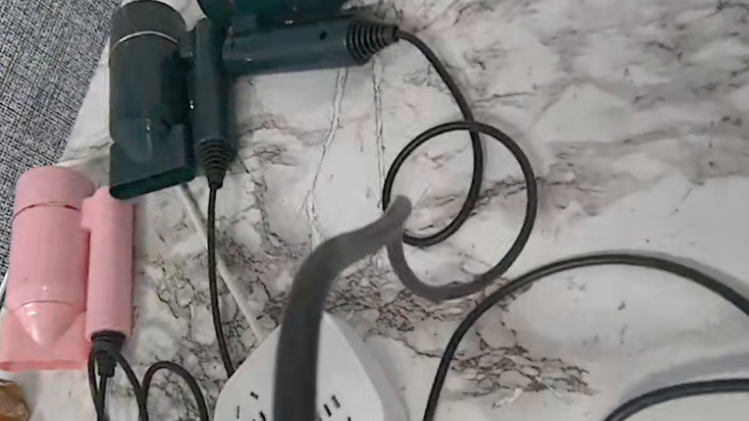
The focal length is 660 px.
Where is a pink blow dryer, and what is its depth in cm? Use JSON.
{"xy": [71, 246], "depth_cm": 52.7}
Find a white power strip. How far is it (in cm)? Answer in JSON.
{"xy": [358, 405], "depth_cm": 33.8}
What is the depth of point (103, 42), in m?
0.800
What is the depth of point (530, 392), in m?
0.318
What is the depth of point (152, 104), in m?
0.522
